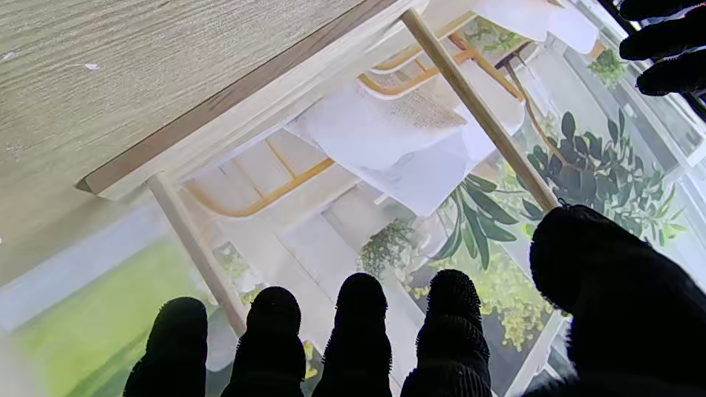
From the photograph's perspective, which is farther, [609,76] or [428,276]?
[609,76]

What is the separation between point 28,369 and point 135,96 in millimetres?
314

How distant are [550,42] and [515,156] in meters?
0.449

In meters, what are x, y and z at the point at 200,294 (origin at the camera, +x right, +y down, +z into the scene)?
(-0.163, 0.102, 0.439)

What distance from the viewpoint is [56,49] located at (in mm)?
165

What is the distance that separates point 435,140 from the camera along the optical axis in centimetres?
60.8

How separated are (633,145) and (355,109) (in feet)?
1.668

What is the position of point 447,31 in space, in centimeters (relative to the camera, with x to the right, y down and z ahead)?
(15.0, -26.6, 63.4)

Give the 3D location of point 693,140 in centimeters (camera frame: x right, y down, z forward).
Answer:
(63.4, -10.8, 74.6)

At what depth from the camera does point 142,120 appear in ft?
0.861

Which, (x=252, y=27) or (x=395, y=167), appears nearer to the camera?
(x=252, y=27)

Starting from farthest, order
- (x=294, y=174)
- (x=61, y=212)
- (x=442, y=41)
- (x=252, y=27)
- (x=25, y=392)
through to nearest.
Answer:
(x=442, y=41)
(x=294, y=174)
(x=25, y=392)
(x=61, y=212)
(x=252, y=27)

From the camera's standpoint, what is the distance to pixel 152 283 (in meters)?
0.431

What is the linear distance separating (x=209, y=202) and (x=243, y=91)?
21.4 centimetres

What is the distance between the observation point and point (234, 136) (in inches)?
14.50

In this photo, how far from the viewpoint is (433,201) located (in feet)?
1.888

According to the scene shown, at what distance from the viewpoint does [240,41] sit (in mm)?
258

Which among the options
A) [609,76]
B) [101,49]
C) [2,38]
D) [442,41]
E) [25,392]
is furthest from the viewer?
[609,76]

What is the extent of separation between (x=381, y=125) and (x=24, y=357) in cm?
47.8

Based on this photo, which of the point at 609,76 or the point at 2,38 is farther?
the point at 609,76

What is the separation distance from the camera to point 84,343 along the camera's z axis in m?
0.396

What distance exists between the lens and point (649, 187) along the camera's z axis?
0.708m

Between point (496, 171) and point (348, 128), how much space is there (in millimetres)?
242
